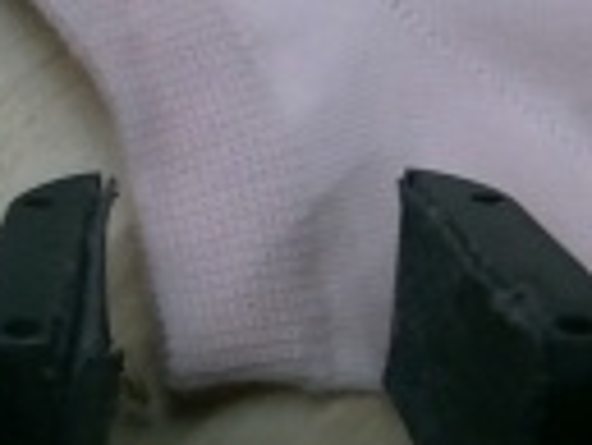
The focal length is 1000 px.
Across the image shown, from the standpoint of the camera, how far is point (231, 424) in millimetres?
103

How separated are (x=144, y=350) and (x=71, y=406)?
2.9 centimetres

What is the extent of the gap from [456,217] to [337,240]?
0.69 inches

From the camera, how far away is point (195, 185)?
10.0cm

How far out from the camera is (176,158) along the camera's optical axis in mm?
100

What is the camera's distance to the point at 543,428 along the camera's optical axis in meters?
0.071

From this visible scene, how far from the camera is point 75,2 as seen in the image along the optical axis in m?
0.104

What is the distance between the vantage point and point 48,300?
0.074m

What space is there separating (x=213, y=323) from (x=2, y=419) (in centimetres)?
3.1

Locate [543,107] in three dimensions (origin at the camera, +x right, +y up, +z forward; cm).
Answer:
(2.6, 1.2, 11.0)

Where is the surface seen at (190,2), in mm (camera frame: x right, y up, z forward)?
(-12, 24, 106)

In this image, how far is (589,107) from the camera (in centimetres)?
11.0

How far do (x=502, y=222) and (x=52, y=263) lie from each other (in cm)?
3.7

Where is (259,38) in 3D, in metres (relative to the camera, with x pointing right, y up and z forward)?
(-0.004, 0.019, 0.105)

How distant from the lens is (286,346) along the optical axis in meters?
0.099

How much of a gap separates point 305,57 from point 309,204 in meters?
0.016

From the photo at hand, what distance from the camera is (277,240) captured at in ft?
0.326
